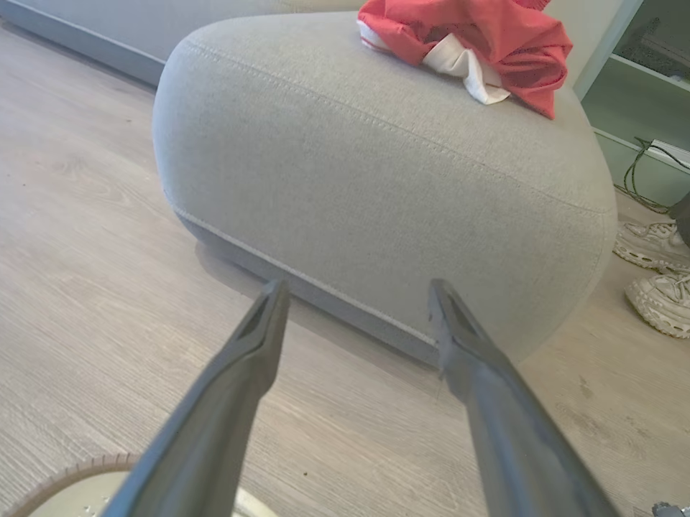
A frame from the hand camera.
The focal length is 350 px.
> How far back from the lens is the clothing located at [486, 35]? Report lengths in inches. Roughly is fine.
Roughly 14 in.
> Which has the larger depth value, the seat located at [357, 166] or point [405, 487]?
Point [405, 487].
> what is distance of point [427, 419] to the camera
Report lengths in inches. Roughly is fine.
Roughly 19 in.
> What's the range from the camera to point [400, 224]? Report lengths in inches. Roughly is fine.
Roughly 15 in.
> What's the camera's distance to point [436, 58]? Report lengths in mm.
Roughly 373 mm.
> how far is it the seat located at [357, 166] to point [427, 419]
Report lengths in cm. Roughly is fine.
Roughly 37 cm.
